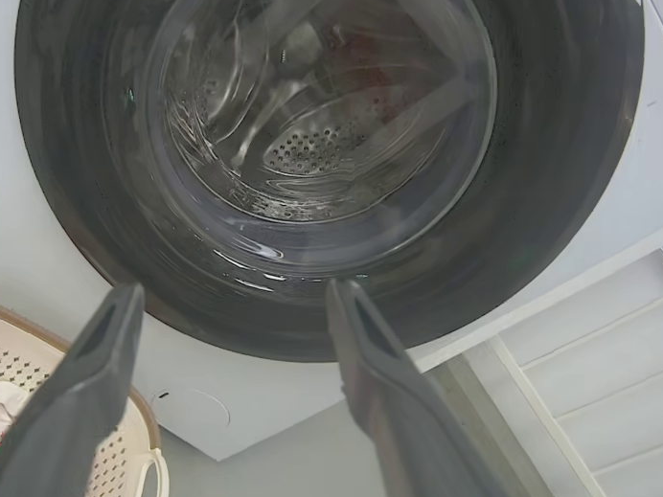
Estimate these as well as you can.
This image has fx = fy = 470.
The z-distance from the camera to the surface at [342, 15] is 40.9 cm.
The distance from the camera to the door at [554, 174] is 42.5 cm.
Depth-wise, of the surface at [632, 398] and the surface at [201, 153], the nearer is the surface at [201, 153].
